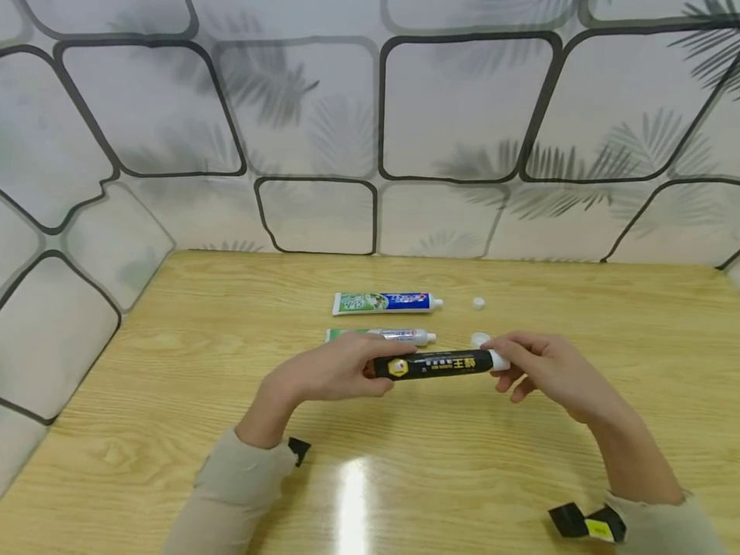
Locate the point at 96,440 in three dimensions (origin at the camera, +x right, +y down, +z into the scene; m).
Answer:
(-0.346, 0.230, 0.447)

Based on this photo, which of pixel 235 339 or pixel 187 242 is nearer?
pixel 235 339

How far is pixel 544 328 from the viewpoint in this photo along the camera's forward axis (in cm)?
57.6

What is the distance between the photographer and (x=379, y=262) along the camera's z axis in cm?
69.3

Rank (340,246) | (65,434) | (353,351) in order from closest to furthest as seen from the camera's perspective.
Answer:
(353,351) < (65,434) < (340,246)

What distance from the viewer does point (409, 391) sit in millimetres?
512

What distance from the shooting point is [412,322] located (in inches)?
22.92

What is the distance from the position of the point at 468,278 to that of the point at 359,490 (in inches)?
15.57

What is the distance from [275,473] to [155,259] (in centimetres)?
49.0

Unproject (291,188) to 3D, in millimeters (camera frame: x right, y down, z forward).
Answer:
(-124, -156, 573)

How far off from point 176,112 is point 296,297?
13.45 inches

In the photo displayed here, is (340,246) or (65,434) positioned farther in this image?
(340,246)

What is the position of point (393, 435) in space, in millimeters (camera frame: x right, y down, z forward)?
(29, 219, 466)

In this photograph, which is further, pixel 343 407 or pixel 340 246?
pixel 340 246

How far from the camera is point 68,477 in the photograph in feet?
1.37

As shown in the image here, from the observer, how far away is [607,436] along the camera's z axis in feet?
1.13

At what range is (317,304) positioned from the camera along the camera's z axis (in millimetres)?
606

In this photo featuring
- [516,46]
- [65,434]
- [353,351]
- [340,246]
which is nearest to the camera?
[353,351]

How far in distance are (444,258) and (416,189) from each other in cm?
18.7

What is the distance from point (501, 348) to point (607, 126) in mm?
334

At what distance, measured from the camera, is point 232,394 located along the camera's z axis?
495 mm

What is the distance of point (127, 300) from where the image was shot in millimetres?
586

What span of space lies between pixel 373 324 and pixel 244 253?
12.13 inches
